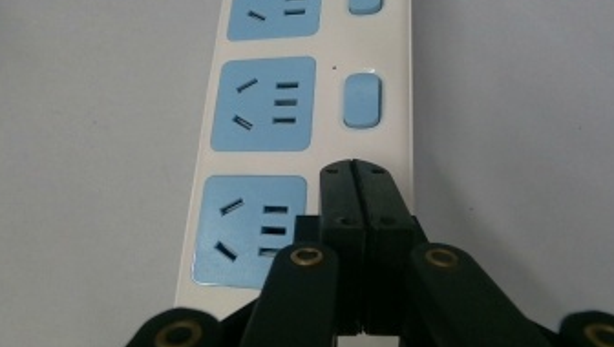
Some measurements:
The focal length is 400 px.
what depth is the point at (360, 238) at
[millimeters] Estimated at 73 mm.
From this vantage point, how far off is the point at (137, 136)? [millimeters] About 176 mm from the camera.
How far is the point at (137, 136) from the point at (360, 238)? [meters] Just about 0.137 m.
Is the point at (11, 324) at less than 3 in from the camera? Nope
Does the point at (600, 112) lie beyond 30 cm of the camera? Nope
